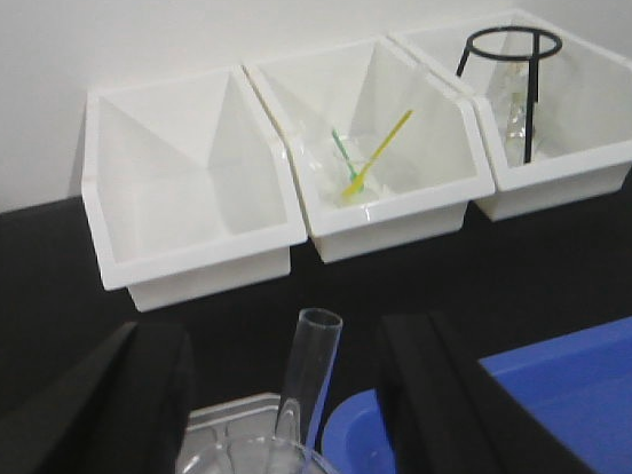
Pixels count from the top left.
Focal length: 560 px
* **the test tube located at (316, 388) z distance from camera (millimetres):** 237
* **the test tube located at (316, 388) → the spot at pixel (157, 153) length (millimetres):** 413
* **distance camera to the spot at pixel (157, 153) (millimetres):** 584
